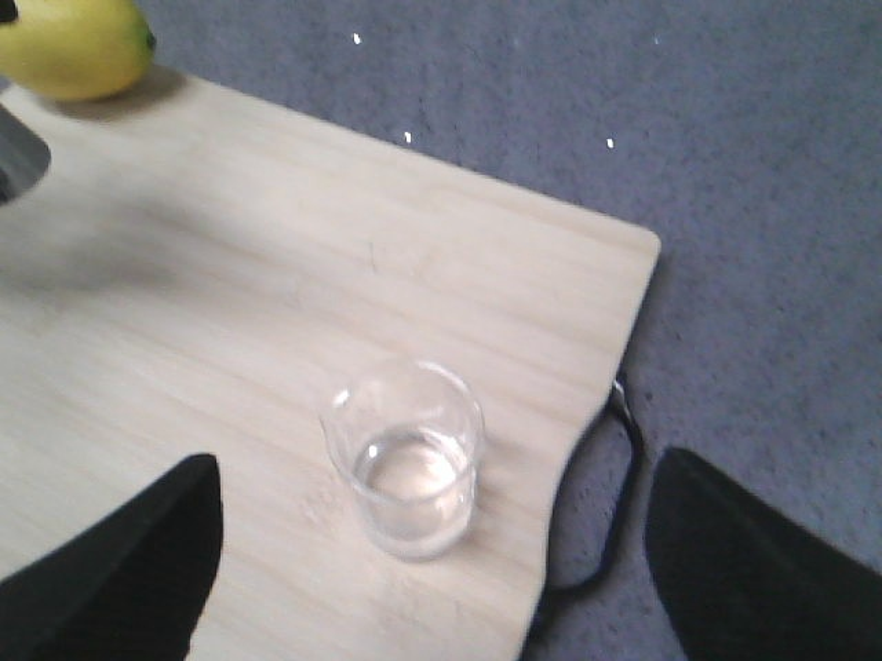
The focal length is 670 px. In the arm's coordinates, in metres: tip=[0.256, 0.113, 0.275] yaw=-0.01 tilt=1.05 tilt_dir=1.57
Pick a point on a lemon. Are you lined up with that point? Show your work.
Lemon: at (65, 48)
Where the gripper would land if lowered vertically: below the picture
Error right in the picture ≈ -0.188 m
Error up in the picture ≈ 0.280 m
Picture right, in the arm's axes = (cos(yaw), sin(yaw)) = (cos(-0.01), sin(-0.01)) = (1.000, -0.010)
Picture up, in the arm's axes = (-sin(yaw), cos(yaw)) = (0.010, 1.000)
Move = error right · picture right + error up · picture up = -0.188 · (1.000, -0.010) + 0.280 · (0.010, 1.000) = (-0.185, 0.282) m
Target = tip + move = (0.256, 0.113) + (-0.185, 0.282) = (0.071, 0.395) m
Distance to move = √((-0.185)² + 0.282²) = 0.337 m
Lined up (within 0.02 m)? 0.337 ≥ 0.02, so no
